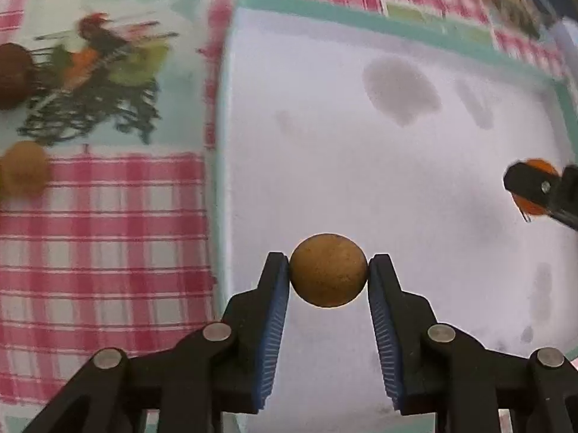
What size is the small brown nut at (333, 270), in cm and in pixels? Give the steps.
Physical size ~ 2.5 cm
Endpoints: (290, 270), (366, 270)
Apparent size = 366 - 290 = 76 px
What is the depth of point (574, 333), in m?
0.234
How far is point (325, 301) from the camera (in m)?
0.112
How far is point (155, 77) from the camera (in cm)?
17.8
